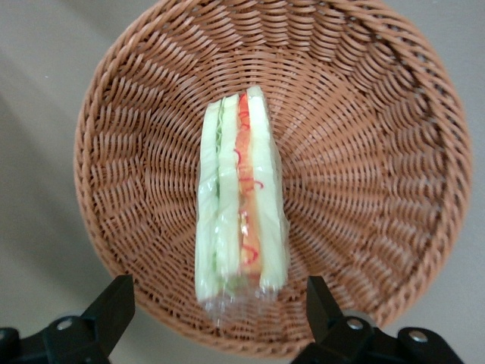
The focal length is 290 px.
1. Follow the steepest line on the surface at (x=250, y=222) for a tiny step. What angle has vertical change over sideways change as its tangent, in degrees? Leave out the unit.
44
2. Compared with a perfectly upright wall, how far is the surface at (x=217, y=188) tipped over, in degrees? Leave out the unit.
46
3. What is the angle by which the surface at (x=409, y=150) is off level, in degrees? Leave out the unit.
66
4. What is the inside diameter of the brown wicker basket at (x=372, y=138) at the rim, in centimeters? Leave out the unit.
27.8
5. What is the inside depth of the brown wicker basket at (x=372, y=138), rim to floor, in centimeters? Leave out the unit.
4.3
